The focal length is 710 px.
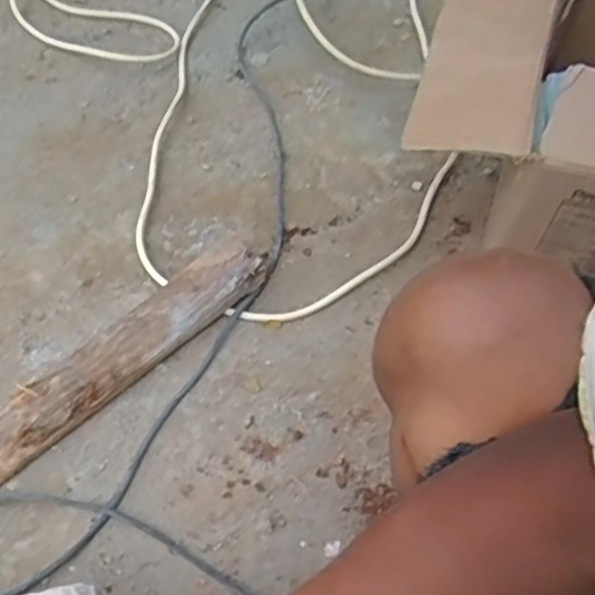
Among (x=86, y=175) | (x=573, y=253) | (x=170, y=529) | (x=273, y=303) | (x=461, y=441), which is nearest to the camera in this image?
(x=461, y=441)

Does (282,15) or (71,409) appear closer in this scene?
(71,409)

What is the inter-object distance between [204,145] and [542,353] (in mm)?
711

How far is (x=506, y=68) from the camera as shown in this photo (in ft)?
2.512

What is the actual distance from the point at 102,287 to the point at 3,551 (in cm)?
32.8

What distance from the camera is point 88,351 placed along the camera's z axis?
0.727 meters

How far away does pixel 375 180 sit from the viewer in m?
0.962

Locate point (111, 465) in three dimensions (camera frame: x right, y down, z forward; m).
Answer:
(-0.191, 0.172, 0.695)

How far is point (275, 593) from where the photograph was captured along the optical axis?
25.09 inches

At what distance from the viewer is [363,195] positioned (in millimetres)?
943

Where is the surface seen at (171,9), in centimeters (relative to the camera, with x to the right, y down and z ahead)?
(-20.3, -44.0, 116.6)

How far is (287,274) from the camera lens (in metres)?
0.871

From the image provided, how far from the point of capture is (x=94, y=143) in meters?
0.980

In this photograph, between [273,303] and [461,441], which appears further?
[273,303]

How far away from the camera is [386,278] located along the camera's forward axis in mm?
866

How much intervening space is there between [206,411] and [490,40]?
464 millimetres

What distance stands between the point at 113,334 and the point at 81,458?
13.7cm

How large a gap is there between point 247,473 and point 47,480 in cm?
20.6

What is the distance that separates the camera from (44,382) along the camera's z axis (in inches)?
27.41

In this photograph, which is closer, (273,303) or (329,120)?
(273,303)

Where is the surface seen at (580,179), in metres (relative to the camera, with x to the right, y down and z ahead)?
(0.242, -0.098, 0.688)

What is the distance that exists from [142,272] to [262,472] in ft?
0.951

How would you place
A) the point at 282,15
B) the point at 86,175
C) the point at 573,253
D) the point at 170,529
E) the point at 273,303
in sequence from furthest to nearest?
the point at 282,15 > the point at 86,175 > the point at 273,303 > the point at 573,253 > the point at 170,529
